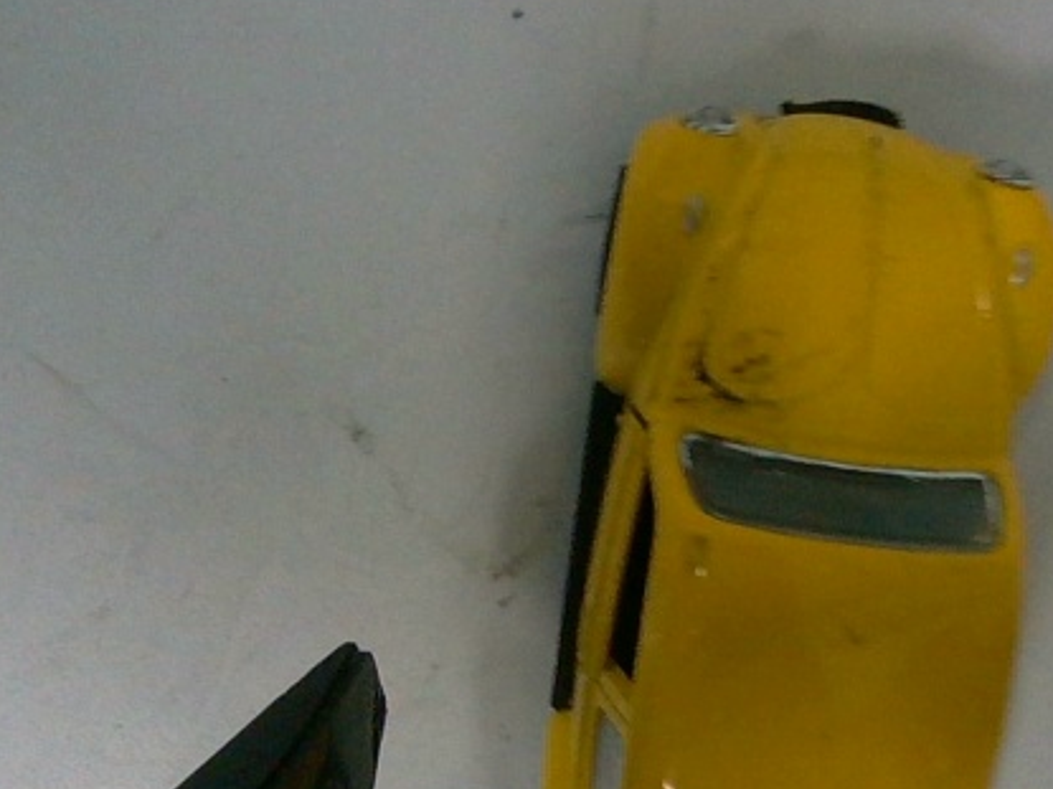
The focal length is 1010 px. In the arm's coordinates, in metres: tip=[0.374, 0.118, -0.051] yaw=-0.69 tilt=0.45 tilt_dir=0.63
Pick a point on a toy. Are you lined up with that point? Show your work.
Toy: pixel (828, 287)
Going straight down, the gripper lands at: (742, 652)
Error right in the picture ≈ 0.006 m
Error up in the picture ≈ 0.035 m
Picture right, in the arm's axes = (cos(yaw), sin(yaw)) = (cos(-0.69), sin(-0.69)) = (0.771, -0.637)
Picture up, in the arm's axes = (-sin(yaw), cos(yaw)) = (0.637, 0.771)
Move = error right × picture right + error up × picture up = 0.006 × (0.771, -0.637) + 0.035 × (0.637, 0.771) = (0.027, 0.023) m
Target = tip + move = (0.374, 0.118) + (0.027, 0.023) = (0.401, 0.141) m
Distance to move = √(0.027² + 0.023²) = 0.035 m
Lined up (within 0.02 m)? 0.035 ≥ 0.02, so no
